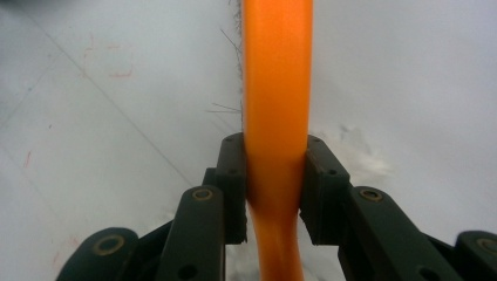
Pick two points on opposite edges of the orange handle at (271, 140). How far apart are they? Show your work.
Real size: about 2.1 cm
Endpoints: (245, 140), (306, 140)
Apparent size = 306 - 245 = 61 px
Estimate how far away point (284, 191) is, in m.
0.091
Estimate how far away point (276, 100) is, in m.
0.084
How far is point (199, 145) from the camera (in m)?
0.171
